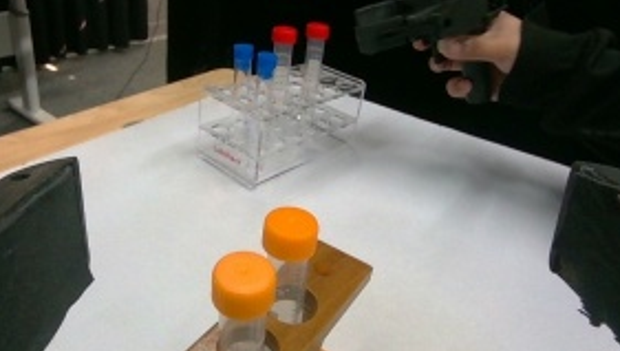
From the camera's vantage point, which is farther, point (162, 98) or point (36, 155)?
point (162, 98)

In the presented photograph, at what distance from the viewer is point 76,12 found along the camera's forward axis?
86.65 inches

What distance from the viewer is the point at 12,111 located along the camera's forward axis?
1.757 m

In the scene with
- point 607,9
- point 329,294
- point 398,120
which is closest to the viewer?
point 329,294

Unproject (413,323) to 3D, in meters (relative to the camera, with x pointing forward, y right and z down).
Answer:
(0.322, 0.067, 0.096)

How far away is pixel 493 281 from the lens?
37.2 cm

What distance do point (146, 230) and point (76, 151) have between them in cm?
14.3

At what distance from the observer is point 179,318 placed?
292mm

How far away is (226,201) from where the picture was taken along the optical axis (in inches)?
16.00

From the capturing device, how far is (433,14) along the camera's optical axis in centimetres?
39.8

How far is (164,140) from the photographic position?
18.92 inches

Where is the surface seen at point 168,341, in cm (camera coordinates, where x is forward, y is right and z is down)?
(27.6, -8.3, 9.6)

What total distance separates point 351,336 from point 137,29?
8.713 ft

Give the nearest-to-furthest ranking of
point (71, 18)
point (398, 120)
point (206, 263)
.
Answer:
point (206, 263) < point (398, 120) < point (71, 18)

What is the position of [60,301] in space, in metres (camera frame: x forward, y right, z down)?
(0.076, -0.041, 0.021)

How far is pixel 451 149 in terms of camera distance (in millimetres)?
563

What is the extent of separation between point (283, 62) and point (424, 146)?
0.216 meters

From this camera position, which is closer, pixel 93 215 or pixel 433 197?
pixel 93 215

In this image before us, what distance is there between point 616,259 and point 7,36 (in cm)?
192.7

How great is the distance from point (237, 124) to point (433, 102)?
0.669m

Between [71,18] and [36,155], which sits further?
[71,18]

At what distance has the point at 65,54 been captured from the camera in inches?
88.86

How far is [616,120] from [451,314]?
23.6cm
